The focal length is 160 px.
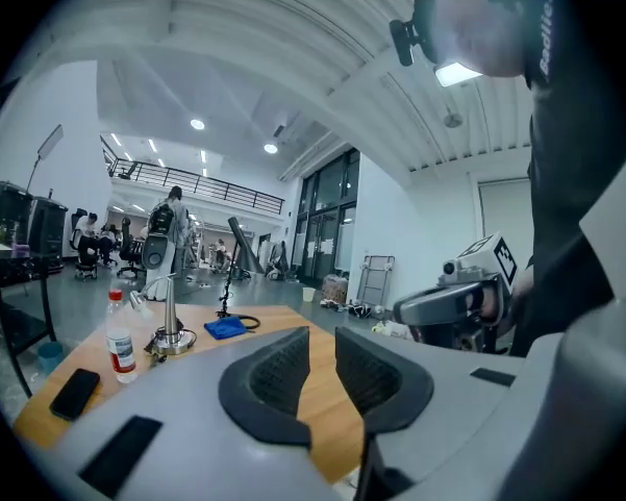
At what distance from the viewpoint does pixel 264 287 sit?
3.681 metres

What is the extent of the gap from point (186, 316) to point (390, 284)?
8.648ft

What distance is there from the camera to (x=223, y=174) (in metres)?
4.838

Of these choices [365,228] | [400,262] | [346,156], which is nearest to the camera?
[400,262]

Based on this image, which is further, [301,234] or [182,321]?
[301,234]

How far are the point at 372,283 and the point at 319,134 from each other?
4218mm

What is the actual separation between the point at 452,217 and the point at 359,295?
2041 millimetres

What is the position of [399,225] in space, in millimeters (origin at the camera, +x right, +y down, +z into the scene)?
(1459, -430, 2428)

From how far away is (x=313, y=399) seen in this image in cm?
31.5

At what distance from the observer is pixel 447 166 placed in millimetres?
1791

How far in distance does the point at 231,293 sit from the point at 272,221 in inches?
144.33

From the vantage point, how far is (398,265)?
235.7 cm

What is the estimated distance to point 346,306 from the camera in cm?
280.2

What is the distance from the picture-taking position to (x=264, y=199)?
5.685m

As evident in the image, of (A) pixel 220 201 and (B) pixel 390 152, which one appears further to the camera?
(A) pixel 220 201

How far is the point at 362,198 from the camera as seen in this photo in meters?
3.172

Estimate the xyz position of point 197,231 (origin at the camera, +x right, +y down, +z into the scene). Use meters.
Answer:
(-3.821, -0.627, 4.565)

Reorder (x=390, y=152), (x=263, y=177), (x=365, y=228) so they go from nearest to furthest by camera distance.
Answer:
(x=390, y=152) → (x=365, y=228) → (x=263, y=177)

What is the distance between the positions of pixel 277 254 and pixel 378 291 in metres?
4.026

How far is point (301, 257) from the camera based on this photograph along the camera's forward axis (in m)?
5.261

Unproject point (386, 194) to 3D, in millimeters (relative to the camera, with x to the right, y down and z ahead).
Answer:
(1382, -1069, 2691)

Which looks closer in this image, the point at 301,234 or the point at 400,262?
the point at 400,262

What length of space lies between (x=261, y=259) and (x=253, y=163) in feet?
12.256
